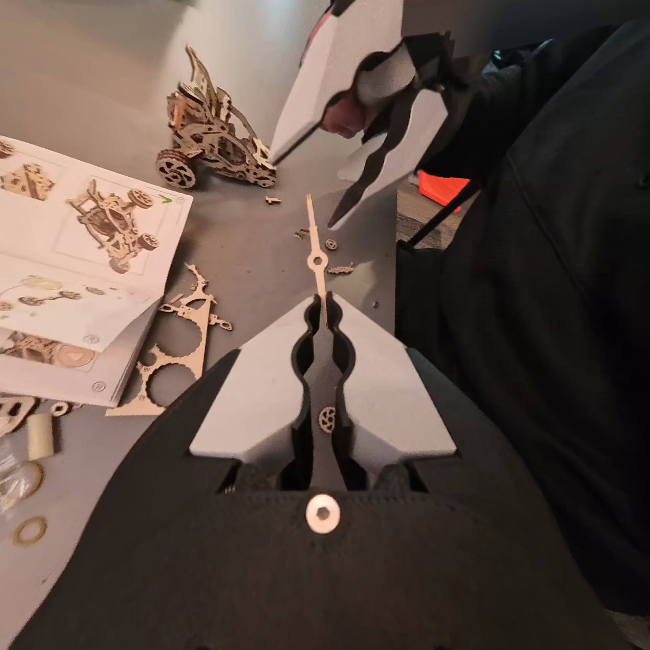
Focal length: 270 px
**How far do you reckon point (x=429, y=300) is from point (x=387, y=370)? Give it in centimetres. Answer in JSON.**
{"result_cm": 23.8}

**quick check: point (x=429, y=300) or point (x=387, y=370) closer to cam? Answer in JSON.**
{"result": "point (x=387, y=370)"}

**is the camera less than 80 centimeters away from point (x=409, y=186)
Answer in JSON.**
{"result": false}

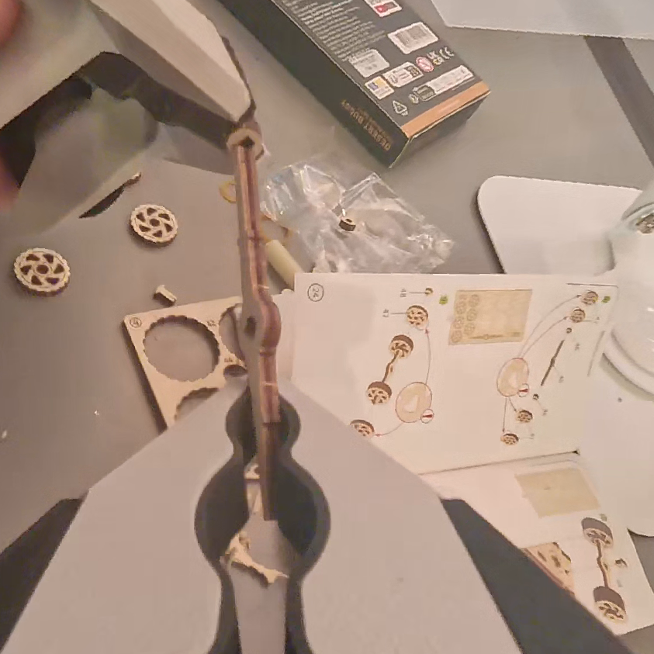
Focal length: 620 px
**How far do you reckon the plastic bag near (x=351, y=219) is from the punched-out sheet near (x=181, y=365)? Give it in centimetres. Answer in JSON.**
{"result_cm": 12.7}

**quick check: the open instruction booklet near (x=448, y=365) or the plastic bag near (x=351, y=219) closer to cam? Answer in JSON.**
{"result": "open instruction booklet"}

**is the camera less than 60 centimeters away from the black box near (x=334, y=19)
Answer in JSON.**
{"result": true}

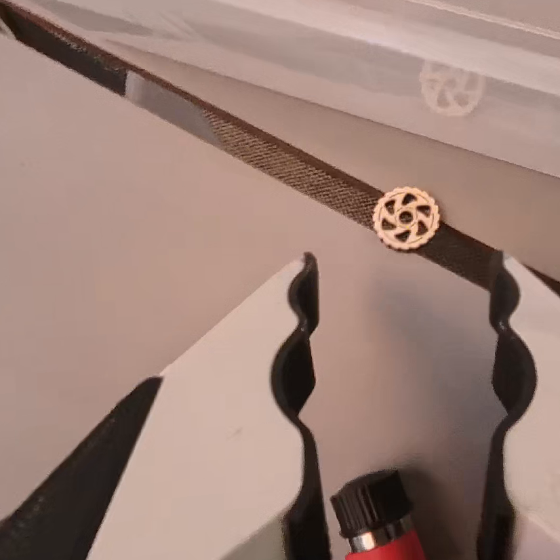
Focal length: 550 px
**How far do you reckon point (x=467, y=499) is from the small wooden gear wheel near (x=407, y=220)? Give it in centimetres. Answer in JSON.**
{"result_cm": 9.3}

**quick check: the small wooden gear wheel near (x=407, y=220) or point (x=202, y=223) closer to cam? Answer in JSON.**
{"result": "small wooden gear wheel near (x=407, y=220)"}

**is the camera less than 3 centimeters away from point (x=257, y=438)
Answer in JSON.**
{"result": false}

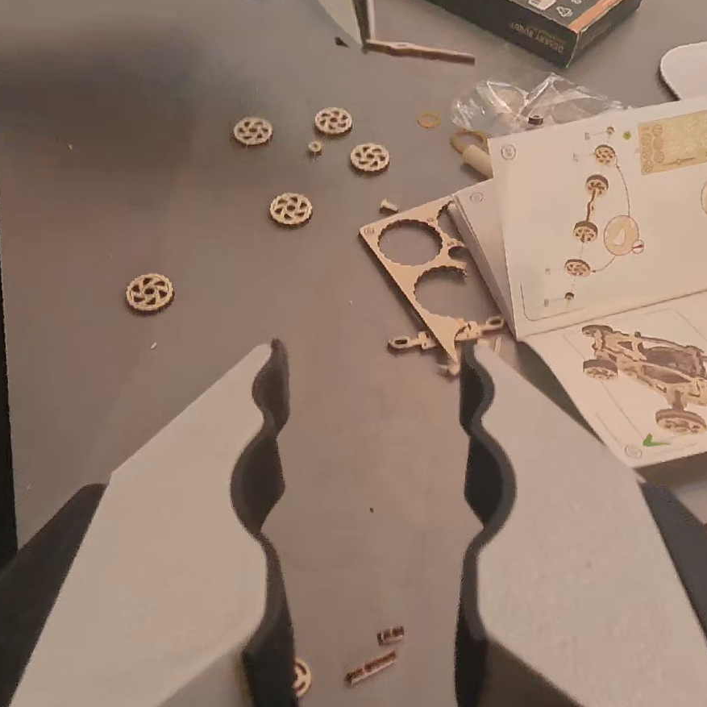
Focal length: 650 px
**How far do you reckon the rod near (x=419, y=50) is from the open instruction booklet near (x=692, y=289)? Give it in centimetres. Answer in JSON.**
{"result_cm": 21.0}

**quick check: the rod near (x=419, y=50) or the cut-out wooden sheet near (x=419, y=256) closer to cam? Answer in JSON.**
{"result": "cut-out wooden sheet"}

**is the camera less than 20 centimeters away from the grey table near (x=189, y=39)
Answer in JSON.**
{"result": false}

